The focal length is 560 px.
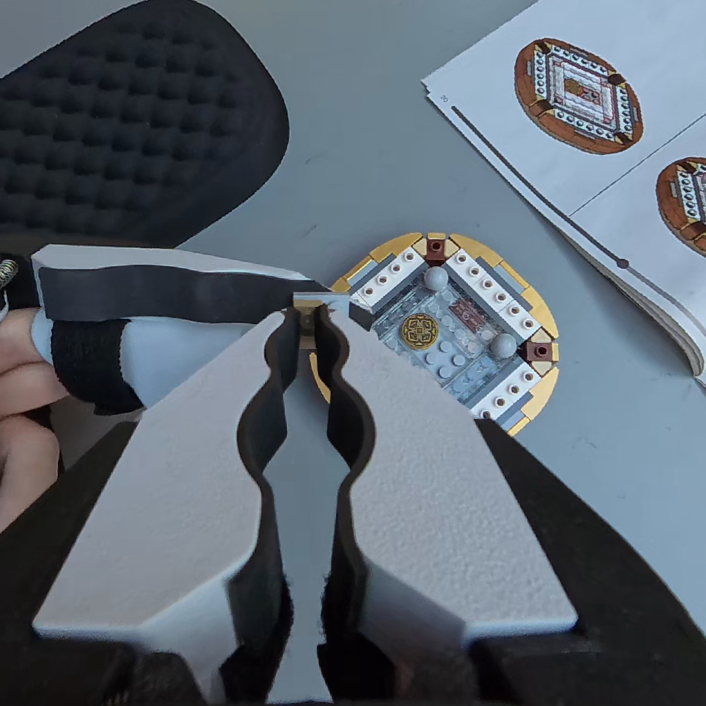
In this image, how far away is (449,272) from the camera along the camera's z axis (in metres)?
0.25

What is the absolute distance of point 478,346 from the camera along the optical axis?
0.789 feet

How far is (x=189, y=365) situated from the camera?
0.17 meters

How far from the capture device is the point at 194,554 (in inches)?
2.78

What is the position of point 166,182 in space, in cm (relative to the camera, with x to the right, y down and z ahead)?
(-9.0, -8.1, 26.0)

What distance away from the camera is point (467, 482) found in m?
0.08

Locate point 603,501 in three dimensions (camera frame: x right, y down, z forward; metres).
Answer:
(0.104, 0.063, 0.243)

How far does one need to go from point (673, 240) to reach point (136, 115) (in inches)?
10.11

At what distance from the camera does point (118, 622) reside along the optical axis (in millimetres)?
62

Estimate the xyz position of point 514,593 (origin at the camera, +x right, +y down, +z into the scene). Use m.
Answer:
(0.019, 0.029, 0.069)

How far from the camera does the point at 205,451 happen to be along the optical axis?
0.09 metres

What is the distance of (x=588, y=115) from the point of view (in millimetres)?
286

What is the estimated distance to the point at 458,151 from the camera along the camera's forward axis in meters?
0.28
